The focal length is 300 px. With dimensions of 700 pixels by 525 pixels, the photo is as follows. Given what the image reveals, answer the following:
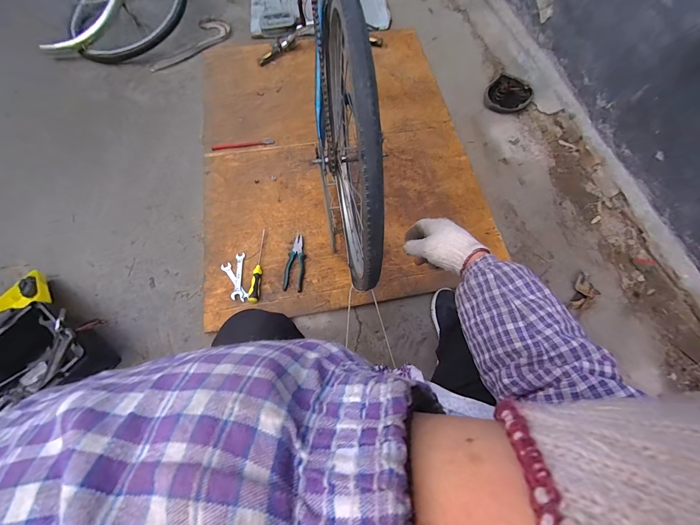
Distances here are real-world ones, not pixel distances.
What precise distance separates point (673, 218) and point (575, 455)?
53.73 inches

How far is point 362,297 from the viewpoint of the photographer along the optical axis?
0.928 metres

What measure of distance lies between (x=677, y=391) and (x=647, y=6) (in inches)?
45.02

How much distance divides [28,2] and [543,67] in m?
2.317

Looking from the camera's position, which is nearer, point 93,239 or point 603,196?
point 93,239

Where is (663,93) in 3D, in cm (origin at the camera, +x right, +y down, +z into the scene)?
(97.6, -52.5, 94.0)

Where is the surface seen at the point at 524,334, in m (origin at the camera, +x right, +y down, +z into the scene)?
(0.204, 0.084, 0.352)

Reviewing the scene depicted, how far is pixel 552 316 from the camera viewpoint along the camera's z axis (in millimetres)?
354

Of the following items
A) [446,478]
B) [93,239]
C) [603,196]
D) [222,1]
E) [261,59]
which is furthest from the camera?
[222,1]

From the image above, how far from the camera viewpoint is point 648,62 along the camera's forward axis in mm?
931

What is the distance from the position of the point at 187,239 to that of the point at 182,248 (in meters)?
0.037

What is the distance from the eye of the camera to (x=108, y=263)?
3.214 feet

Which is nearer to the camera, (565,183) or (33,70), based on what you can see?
(565,183)

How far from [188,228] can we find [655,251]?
157.2cm

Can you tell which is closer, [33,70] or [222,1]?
[33,70]

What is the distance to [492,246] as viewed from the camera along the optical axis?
1.015m

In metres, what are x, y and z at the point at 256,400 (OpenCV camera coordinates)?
(-0.024, 0.036, 0.079)

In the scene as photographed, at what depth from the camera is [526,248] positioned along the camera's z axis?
1.048 m

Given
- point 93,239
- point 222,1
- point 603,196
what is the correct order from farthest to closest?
point 222,1 > point 603,196 > point 93,239

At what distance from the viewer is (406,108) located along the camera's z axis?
48.49 inches

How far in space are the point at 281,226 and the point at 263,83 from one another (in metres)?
0.704

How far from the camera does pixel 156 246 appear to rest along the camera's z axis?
1.012 meters

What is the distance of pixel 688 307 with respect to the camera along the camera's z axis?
948 mm
